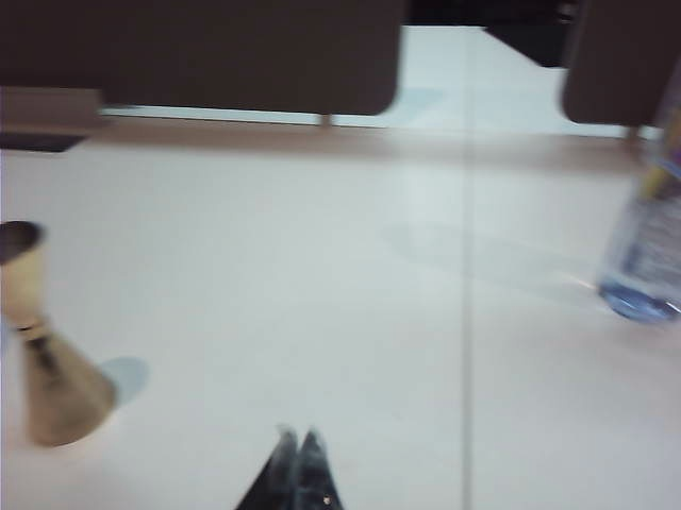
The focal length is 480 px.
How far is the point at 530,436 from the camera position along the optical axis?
28.0cm

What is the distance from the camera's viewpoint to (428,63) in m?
0.981

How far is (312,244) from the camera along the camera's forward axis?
44.9 centimetres

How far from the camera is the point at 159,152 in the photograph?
0.632 m

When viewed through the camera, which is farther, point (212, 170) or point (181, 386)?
point (212, 170)

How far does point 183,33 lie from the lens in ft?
2.114

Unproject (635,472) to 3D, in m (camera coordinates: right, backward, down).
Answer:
(0.155, -0.260, 0.118)

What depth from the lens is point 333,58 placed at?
62.8cm

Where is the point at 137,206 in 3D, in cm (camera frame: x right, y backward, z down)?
(-22.1, -51.5, -5.0)

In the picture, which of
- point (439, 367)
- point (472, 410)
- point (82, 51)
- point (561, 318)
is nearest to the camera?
point (472, 410)

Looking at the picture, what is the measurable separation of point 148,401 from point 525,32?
1.137 m

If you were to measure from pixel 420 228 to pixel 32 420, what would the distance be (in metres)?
0.338

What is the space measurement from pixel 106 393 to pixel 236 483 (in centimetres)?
10.6

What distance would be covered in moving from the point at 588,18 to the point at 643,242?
312mm

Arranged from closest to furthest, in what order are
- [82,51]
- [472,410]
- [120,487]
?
1. [120,487]
2. [472,410]
3. [82,51]

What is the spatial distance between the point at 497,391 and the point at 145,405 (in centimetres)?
22.2

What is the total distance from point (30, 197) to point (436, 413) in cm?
49.8

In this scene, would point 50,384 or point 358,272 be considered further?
point 358,272

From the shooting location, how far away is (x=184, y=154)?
62.7 centimetres

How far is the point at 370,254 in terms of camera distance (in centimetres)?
43.5

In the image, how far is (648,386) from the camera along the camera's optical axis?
30.7cm

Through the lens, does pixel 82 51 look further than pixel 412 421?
Yes

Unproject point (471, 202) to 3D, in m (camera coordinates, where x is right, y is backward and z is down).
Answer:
(0.132, -0.510, -0.054)
